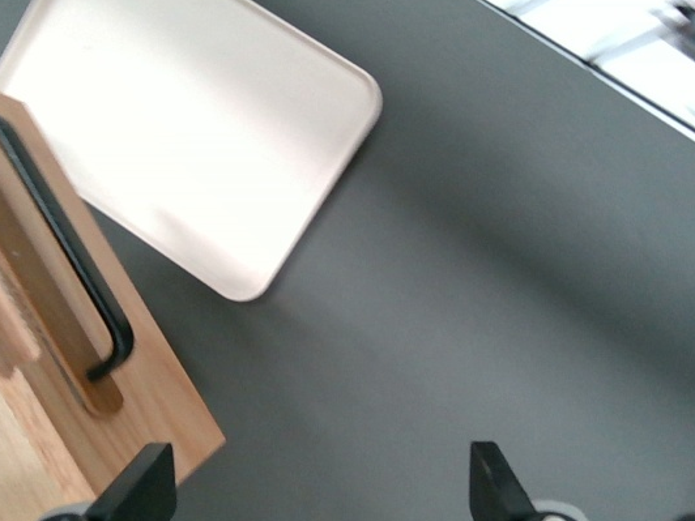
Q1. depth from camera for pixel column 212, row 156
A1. 0.528 m

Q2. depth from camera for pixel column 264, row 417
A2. 0.527 m

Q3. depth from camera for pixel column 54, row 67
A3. 0.546 m

